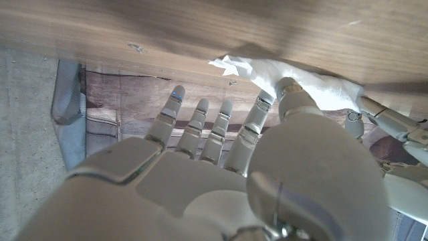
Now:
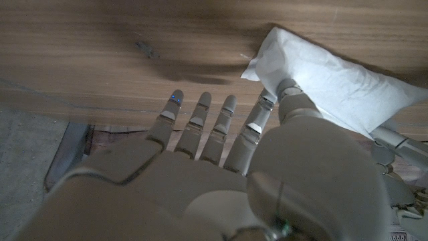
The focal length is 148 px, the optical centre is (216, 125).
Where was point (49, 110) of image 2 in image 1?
[41, 52]
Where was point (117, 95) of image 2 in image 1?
[111, 57]
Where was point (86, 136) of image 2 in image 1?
[79, 75]
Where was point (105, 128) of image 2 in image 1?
[97, 69]
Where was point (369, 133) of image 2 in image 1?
hidden
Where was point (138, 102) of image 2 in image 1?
[130, 62]
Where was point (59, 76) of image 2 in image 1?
[61, 43]
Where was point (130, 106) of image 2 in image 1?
[123, 62]
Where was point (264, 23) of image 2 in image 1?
[218, 55]
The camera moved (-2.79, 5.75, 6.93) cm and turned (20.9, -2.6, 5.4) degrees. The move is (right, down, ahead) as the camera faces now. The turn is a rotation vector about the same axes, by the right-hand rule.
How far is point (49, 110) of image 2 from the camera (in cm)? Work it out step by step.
In image 1: (41, 52)
Lens distortion: small, but non-square pixels can throw off triangulation
Estimated depth: about 39.5 cm
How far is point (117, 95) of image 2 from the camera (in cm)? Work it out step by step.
In image 1: (111, 57)
Lens distortion: small, but non-square pixels can throw off triangulation
Estimated depth: about 26.0 cm
